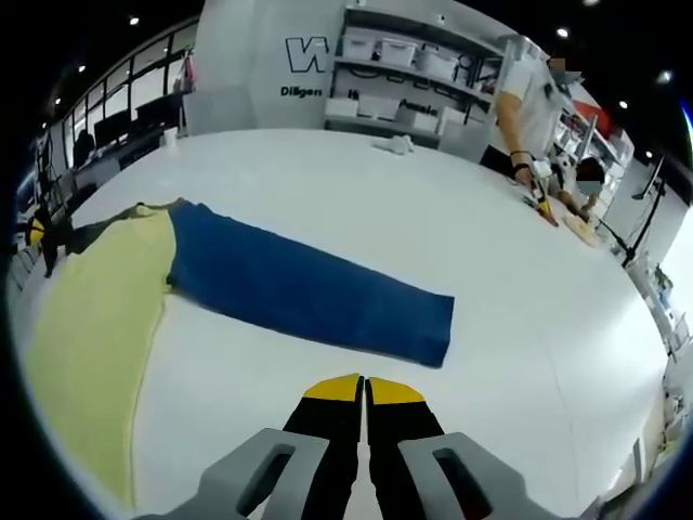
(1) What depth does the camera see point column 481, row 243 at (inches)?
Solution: Looks like 13.5 inches.
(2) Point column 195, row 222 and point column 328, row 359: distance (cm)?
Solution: About 26.7 centimeters, straight-line.
